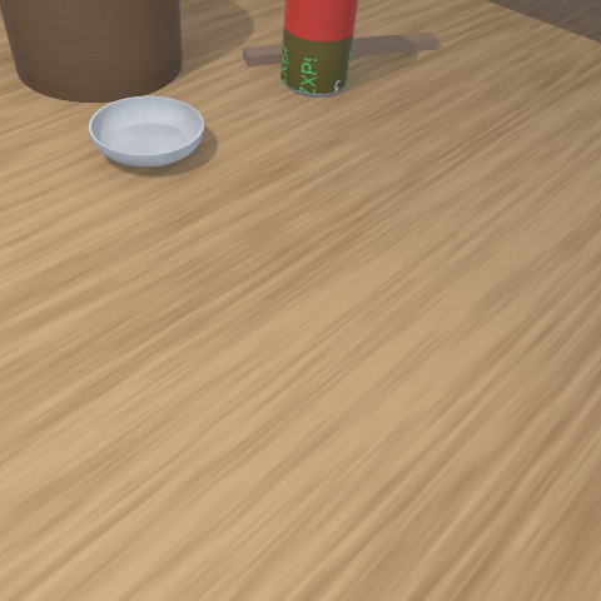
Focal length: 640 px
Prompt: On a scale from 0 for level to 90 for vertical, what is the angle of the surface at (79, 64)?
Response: 89°.

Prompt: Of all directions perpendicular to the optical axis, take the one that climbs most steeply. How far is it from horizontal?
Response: 45°.

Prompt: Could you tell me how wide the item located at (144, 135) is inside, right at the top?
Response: 8.7 centimeters.

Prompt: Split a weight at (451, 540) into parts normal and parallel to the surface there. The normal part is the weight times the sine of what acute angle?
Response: 90°.

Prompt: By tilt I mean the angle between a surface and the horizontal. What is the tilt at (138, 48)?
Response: 89°.

